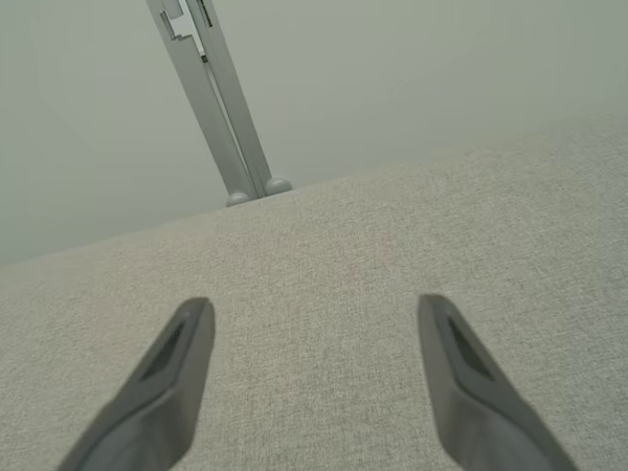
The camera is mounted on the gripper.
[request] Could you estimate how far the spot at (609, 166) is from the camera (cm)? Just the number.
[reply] 33.4
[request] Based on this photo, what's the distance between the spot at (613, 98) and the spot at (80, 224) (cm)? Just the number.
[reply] 74.4
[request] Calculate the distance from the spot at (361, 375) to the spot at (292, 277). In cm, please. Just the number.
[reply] 9.0
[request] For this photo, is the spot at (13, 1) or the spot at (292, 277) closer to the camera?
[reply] spot at (292, 277)
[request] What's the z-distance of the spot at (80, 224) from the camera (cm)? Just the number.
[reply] 72.1
